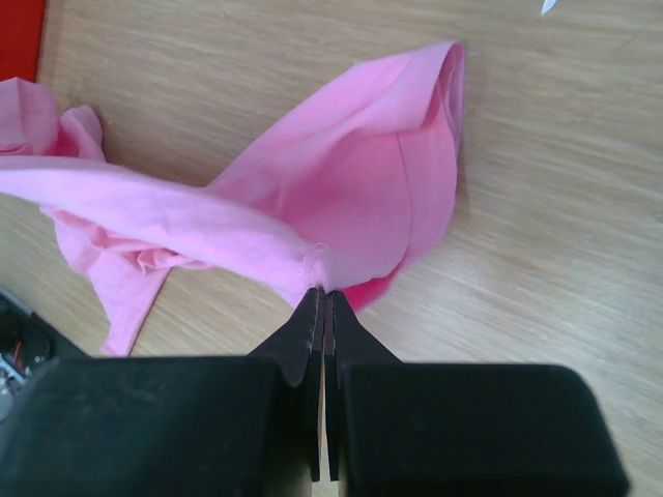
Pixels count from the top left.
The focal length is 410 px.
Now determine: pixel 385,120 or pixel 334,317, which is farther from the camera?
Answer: Pixel 385,120.
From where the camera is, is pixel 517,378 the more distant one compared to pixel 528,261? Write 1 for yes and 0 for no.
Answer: 0
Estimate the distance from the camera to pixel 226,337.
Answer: 0.433 m.
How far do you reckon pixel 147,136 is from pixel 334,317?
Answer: 0.438 m.
